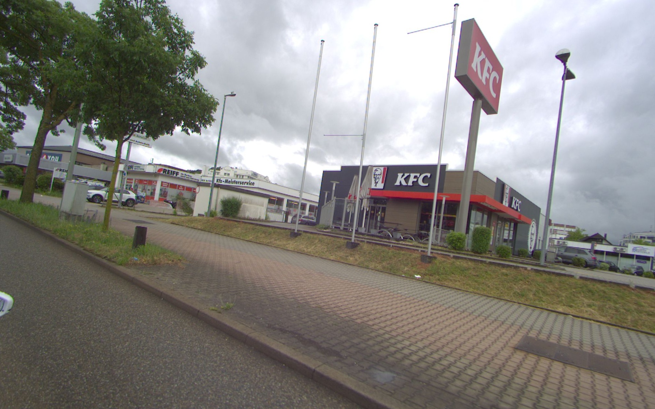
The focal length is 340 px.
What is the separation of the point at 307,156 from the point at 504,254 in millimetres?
8843

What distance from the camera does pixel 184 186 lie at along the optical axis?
44.6 m

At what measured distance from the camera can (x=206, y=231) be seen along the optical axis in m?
15.9

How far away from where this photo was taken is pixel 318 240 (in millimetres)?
13670

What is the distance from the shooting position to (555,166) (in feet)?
41.2

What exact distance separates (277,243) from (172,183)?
34605 mm

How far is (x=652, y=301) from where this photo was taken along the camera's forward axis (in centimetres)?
765

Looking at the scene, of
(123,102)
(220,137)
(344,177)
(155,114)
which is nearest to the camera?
(155,114)

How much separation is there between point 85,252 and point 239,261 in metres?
3.32

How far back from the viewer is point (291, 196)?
4433cm

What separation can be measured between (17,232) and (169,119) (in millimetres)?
4973

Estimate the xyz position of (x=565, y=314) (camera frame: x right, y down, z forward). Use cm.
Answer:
(519, 214, 739)

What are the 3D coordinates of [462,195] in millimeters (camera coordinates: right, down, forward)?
(7970, -1055, 20134)

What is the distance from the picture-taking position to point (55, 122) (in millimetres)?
14240

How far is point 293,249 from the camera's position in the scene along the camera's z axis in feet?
43.5

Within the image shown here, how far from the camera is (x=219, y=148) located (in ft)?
66.9

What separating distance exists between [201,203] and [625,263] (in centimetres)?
6329

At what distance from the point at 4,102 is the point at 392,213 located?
23675 millimetres

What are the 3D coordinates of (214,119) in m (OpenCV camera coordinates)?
(-3.70, -2.92, 10.84)

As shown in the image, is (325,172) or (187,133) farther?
(325,172)

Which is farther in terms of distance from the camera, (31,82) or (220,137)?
(220,137)

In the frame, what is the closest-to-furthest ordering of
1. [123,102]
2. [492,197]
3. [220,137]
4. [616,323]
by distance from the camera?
[616,323]
[123,102]
[220,137]
[492,197]

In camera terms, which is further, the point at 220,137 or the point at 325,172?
the point at 325,172
